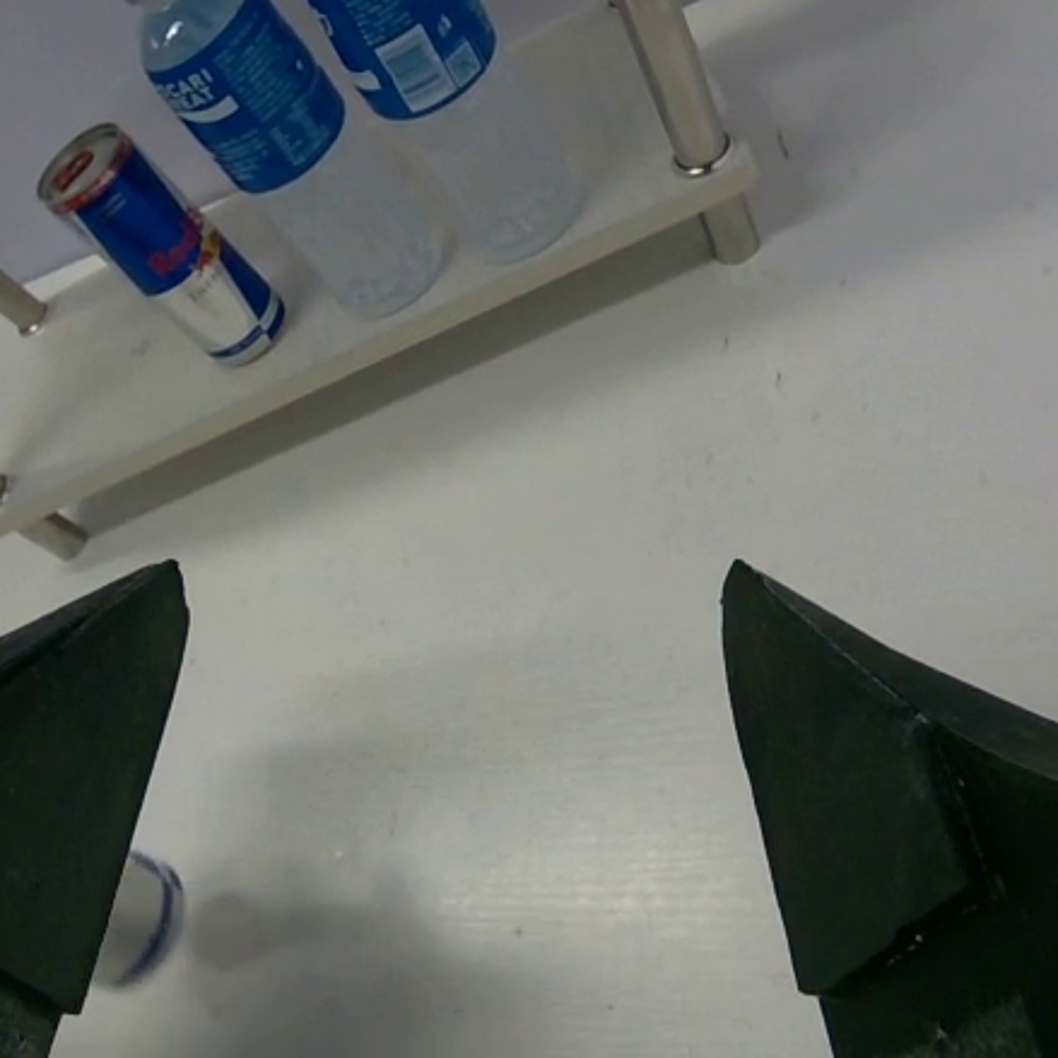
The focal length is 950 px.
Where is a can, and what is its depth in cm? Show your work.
Position in the image: (102, 184)
Endpoints: (63, 148), (266, 351)
Size in the image = √((266 - 63)² + (351 - 148)²) = 287 px
Real size ≈ 14.1 cm
Distance = focal length × real size / size in the image = 950 × 14.1 / 287 = 46.7 cm
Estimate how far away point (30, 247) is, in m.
0.836
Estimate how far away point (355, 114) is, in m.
0.436
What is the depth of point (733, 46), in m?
0.589
